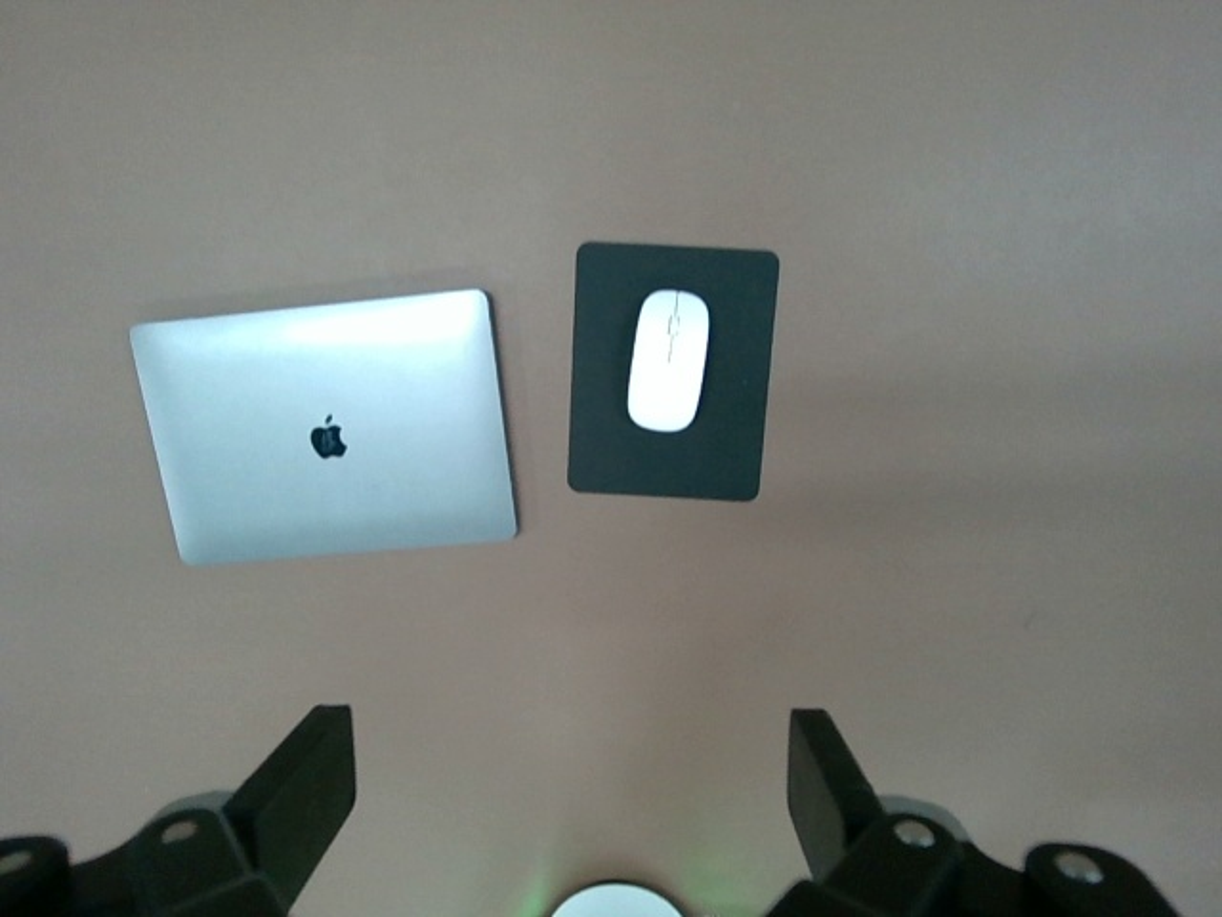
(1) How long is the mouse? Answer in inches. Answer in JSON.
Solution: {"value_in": 4.4}
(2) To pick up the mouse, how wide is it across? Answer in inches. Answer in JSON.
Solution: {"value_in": 2.4}
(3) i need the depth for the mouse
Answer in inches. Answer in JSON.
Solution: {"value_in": 23.2}
